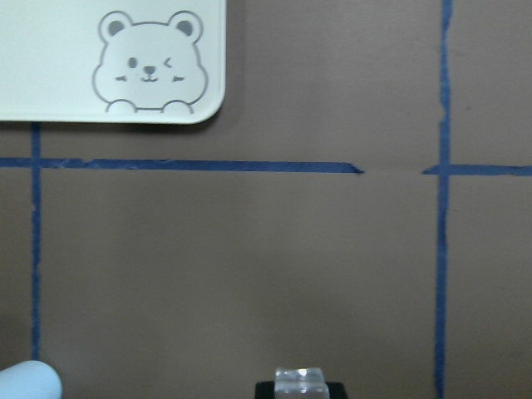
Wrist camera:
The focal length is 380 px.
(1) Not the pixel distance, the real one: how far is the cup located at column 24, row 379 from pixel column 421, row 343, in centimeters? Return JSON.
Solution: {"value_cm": 36.7}
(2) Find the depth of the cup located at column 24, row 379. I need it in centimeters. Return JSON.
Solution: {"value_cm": 34.6}
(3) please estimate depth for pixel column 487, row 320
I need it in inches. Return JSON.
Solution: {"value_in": 14.1}
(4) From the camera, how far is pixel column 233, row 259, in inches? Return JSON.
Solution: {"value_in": 14.7}
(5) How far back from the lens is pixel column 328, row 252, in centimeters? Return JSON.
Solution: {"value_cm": 36.7}
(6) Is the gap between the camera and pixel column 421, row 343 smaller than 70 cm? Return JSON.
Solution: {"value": true}
